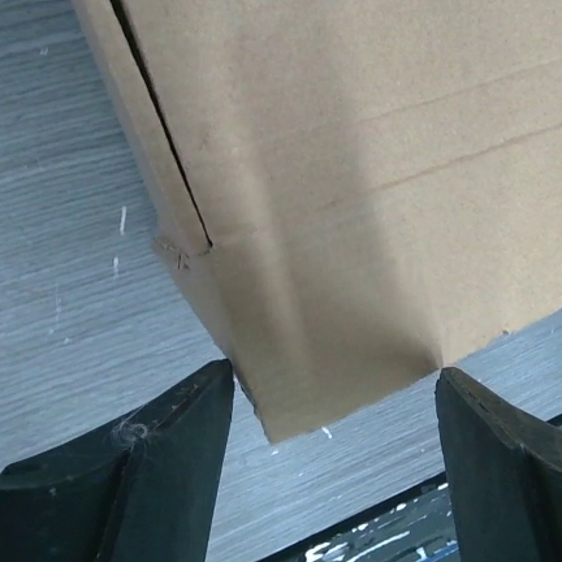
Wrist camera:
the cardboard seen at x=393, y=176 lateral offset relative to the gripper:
right: 1.6 cm
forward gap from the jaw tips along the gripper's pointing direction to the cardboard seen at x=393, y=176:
2.7 cm
